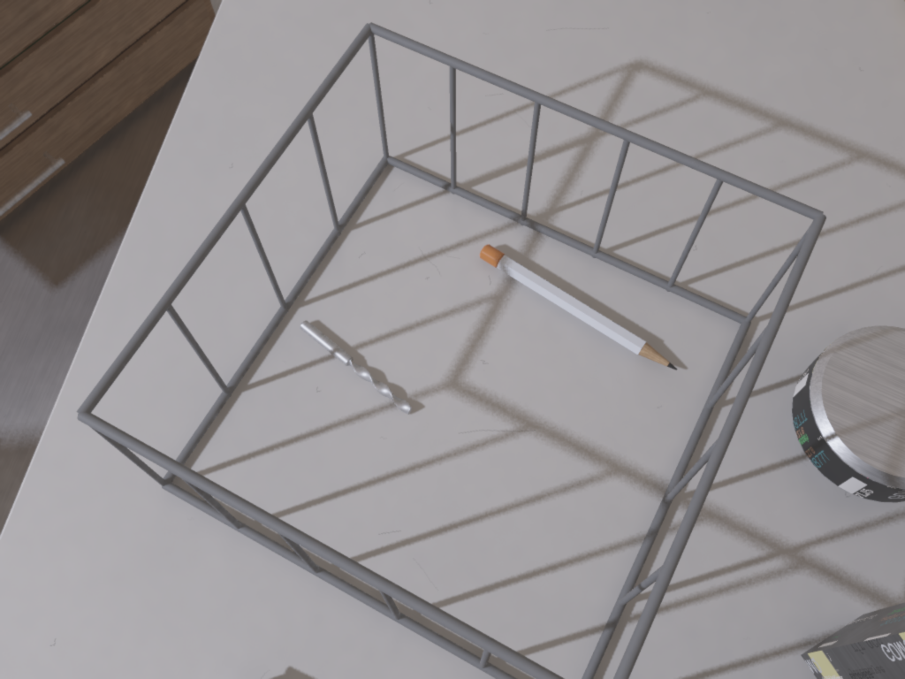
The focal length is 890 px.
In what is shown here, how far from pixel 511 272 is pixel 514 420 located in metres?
0.08

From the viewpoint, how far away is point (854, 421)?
1.401ft

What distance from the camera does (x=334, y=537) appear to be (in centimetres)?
44.1

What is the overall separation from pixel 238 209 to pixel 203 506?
153 mm

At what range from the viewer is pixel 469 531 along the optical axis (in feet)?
1.45

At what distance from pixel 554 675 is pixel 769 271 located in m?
0.28

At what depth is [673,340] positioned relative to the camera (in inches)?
19.01

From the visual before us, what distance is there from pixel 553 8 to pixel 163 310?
0.35 m

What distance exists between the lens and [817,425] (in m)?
0.43

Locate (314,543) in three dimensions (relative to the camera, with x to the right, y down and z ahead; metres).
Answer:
(-0.051, 0.075, 0.327)

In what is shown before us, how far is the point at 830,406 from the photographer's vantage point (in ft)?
1.41

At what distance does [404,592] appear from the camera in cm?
32.0

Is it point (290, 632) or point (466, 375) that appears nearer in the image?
point (290, 632)

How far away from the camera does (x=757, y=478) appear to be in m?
0.45

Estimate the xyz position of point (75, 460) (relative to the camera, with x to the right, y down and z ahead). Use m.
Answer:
(-0.195, 0.062, 0.458)

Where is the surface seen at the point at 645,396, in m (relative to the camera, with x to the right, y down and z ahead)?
(0.103, 0.030, 0.470)

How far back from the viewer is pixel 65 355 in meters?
1.34

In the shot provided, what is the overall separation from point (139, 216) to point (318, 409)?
164 mm

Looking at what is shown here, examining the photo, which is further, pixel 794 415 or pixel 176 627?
pixel 794 415

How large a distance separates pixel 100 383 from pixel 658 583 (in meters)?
0.23
